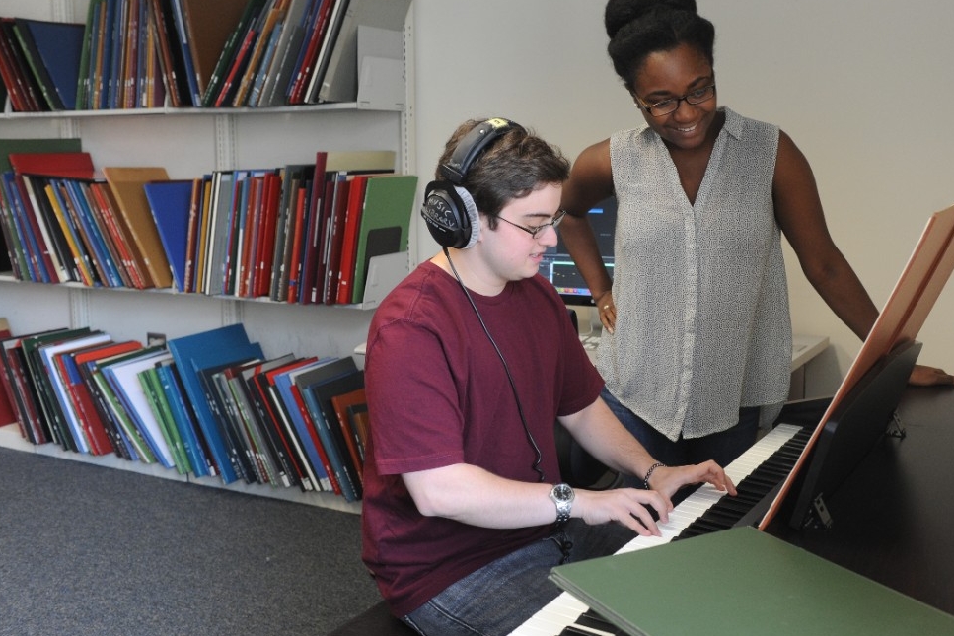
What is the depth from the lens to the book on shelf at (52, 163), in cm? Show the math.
Edges: (11, 165), (93, 165)
True size parallel to the image plane ≈ 30.7 cm
Size in pixels = 93 − 11 = 82 px
Focal length ≈ 1010 px
Depth = focal length × true size ÷ size in pixels = 1010 × 30.7 ÷ 82 = 378.1 cm
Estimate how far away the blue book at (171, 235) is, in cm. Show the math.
Edges: (176, 180), (176, 290)
True size parallel to the image plane ≈ 36.8 cm
Size in pixels = 290 − 180 = 110 px
Depth = focal length × true size ÷ size in pixels = 1010 × 36.8 ÷ 110 = 337.9 cm
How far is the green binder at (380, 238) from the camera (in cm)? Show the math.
Edges: (381, 176), (362, 302)
True size parallel to the image plane ≈ 39.1 cm
Size in pixels = √((381 − 362)² + (302 − 176)²) = 127 px
Depth = focal length × true size ÷ size in pixels = 1010 × 39.1 ÷ 127 = 311.0 cm
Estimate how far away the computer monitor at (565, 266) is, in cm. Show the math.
Edges: (540, 273), (616, 202)
True size parallel to the image plane ≈ 29.1 cm
Size in pixels = √((616 − 540)² + (273 − 202)²) = 104 px
Depth = focal length × true size ÷ size in pixels = 1010 × 29.1 ÷ 104 = 282.6 cm
